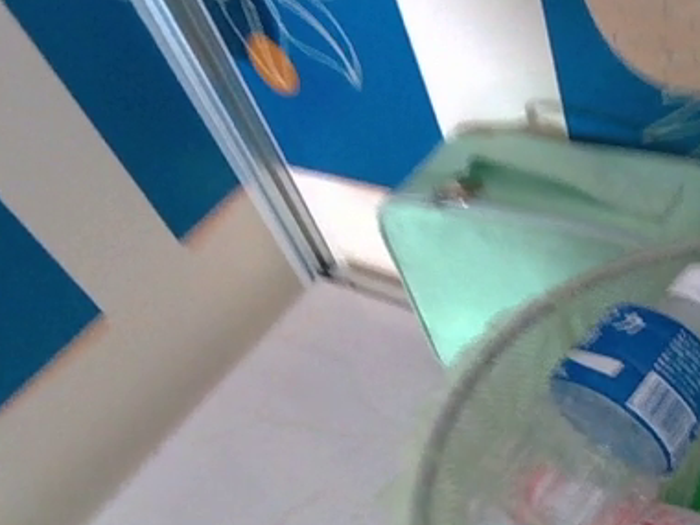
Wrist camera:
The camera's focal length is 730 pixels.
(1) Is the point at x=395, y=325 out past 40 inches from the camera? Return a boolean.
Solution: false
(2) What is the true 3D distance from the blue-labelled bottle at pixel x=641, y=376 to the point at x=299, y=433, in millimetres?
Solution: 481 millimetres
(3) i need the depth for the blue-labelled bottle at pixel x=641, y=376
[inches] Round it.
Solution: 11 inches
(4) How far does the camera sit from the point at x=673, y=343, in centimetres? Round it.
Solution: 28 centimetres
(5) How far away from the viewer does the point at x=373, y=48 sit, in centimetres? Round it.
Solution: 59 centimetres
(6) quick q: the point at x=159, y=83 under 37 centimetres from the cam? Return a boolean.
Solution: false
